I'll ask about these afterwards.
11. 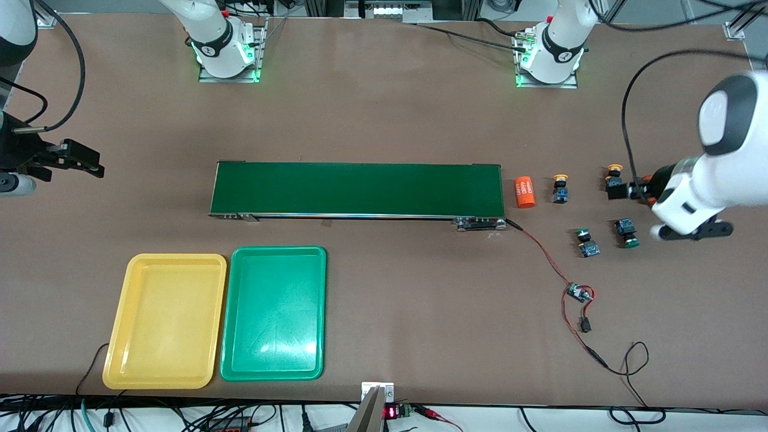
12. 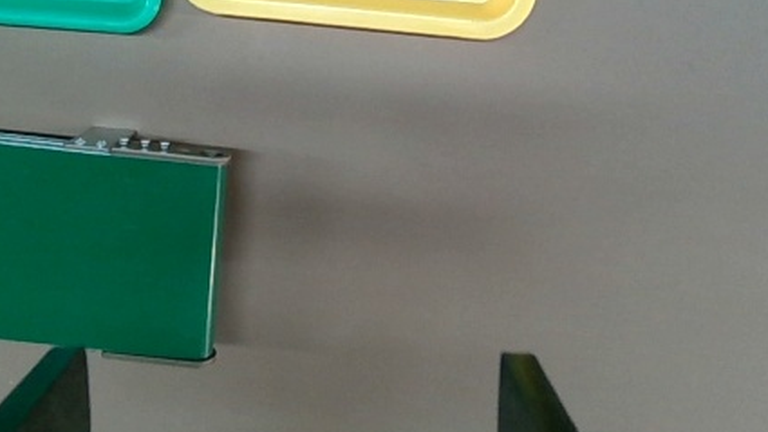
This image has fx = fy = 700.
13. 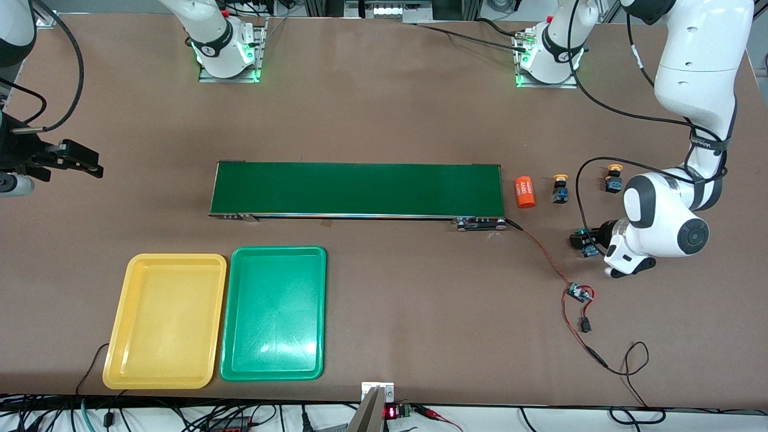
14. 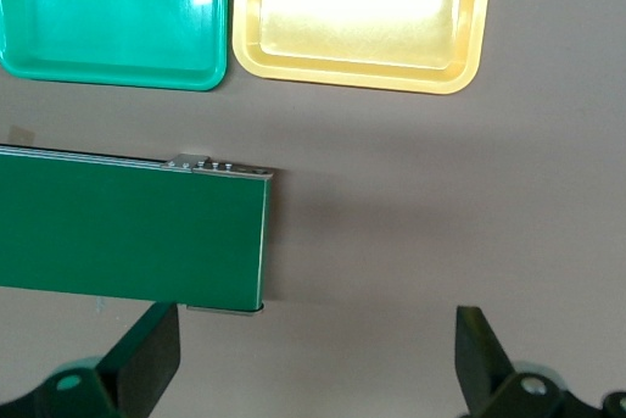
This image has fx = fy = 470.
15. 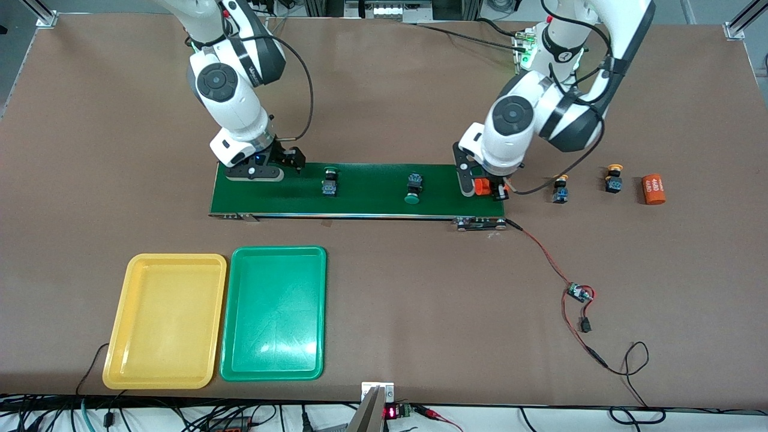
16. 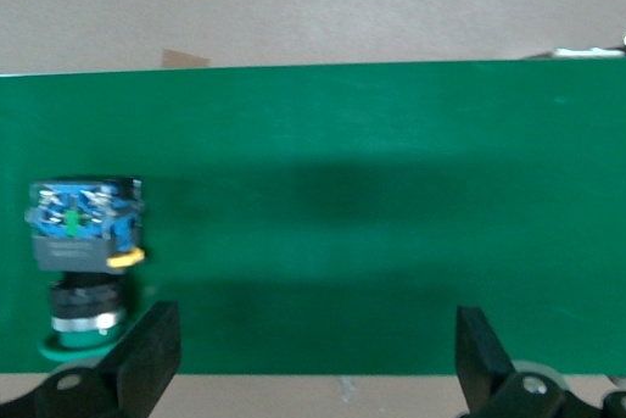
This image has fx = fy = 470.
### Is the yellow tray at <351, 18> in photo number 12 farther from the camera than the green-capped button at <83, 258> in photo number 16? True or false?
true

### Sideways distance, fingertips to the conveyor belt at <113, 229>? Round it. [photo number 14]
24cm left

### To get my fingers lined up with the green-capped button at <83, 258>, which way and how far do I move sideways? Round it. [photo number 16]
11cm left

